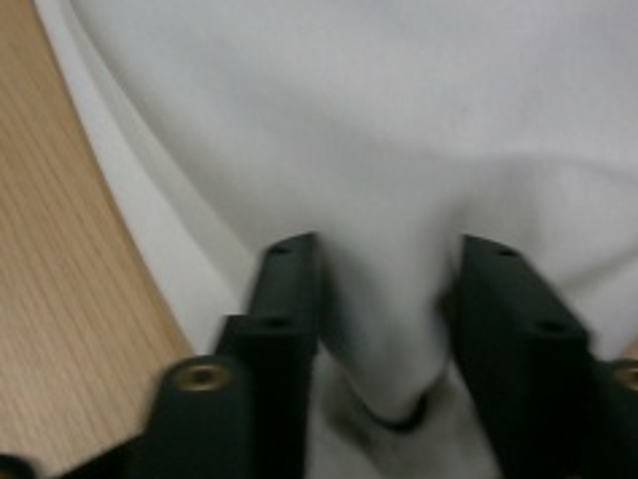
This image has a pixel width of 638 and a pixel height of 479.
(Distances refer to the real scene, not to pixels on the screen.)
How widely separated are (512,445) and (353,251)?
4.4cm

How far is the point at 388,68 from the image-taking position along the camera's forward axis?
147 mm

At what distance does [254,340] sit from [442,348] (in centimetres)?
3.8

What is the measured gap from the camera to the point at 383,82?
5.62 inches

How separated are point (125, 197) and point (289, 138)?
4.4cm

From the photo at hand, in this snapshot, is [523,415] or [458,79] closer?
[523,415]

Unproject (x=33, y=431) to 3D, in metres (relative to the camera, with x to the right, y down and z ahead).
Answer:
(-0.055, 0.037, 0.114)

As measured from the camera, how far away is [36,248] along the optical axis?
0.447 ft

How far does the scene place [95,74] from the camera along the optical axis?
0.532 feet

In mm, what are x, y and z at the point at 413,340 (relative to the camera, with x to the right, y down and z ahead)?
(16, 17, 96)

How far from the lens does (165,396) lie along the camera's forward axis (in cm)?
6.3

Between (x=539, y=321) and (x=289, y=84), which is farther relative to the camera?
(x=289, y=84)

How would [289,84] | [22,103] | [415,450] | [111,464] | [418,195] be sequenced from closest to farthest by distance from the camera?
[111,464]
[415,450]
[418,195]
[289,84]
[22,103]

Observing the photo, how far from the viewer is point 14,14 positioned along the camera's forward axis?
181 millimetres

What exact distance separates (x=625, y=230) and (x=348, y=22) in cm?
9.0

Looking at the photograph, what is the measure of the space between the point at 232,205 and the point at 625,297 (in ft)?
0.26

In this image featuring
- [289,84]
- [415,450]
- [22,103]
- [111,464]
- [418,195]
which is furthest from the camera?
[22,103]

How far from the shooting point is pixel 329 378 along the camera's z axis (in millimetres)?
98

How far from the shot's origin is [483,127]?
0.438 ft

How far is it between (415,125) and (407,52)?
3.0 centimetres

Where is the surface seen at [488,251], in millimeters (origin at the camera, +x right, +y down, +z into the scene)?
(27, 2, 92)

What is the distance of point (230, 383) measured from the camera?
65 mm

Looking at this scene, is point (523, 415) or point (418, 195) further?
point (418, 195)
